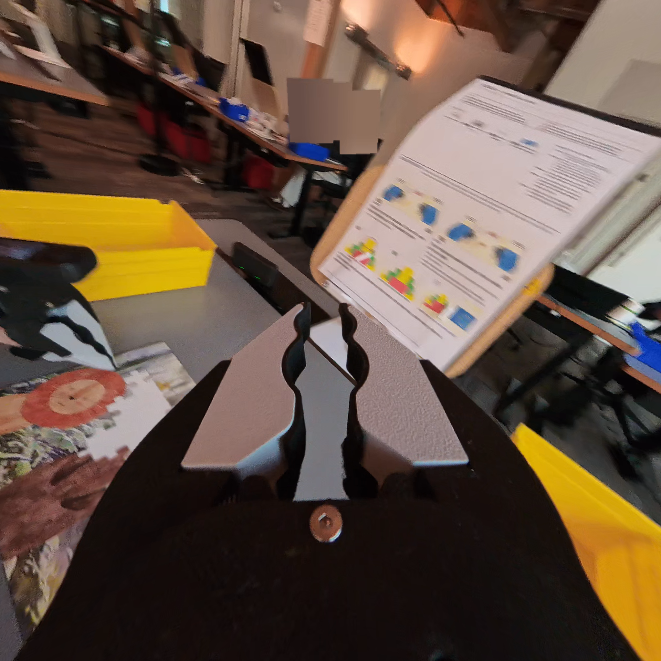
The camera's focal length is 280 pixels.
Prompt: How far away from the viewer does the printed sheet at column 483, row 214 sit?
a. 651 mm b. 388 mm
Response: b.

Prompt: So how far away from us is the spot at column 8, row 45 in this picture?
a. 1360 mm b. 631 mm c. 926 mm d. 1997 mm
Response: a.

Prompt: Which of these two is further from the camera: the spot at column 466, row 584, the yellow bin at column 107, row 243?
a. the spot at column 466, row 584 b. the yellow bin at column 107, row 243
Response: b.

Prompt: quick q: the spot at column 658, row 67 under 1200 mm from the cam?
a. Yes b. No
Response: b.

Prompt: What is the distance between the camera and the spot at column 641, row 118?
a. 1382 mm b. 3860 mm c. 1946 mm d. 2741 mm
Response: d.

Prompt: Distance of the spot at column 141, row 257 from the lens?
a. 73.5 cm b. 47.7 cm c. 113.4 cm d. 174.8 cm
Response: b.

